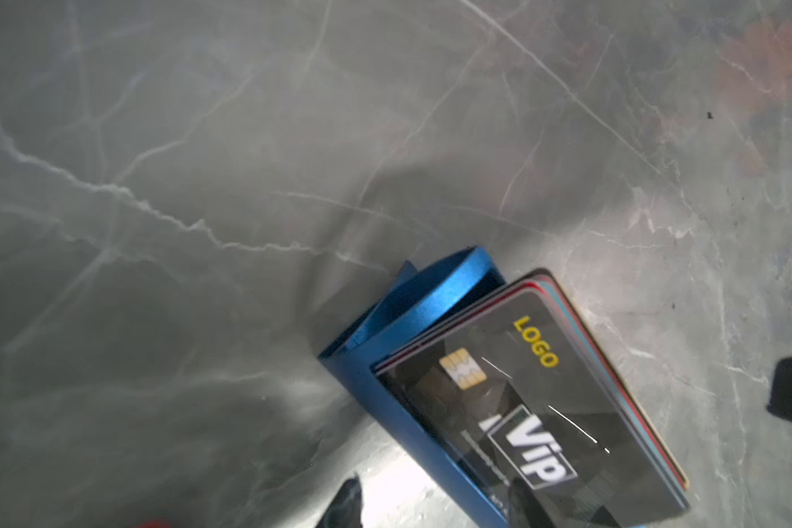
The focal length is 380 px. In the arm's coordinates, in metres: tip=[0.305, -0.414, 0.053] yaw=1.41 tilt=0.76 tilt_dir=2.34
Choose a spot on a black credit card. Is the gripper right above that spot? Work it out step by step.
Black credit card: at (498, 384)
Spot straight below the gripper: (393, 455)
Offset right in the image ≈ 0.011 m
Offset up in the image ≈ 0.025 m
Image right, in the arm's axes = (cos(yaw), sin(yaw)) = (cos(1.41), sin(1.41)) = (0.160, 0.987)
Image up, in the arm's axes = (-sin(yaw), cos(yaw)) = (-0.987, 0.160)
Move = offset right · image right + offset up · image up = 0.011 · (0.160, 0.987) + 0.025 · (-0.987, 0.160) = (-0.023, 0.015) m
Goal = tip + move = (0.305, -0.414) + (-0.023, 0.015) = (0.282, -0.399) m
Length of the move = √((-0.023)² + 0.015²) = 0.027 m
Lined up (within 0.02 m)? 0.027 ≥ 0.02, so no
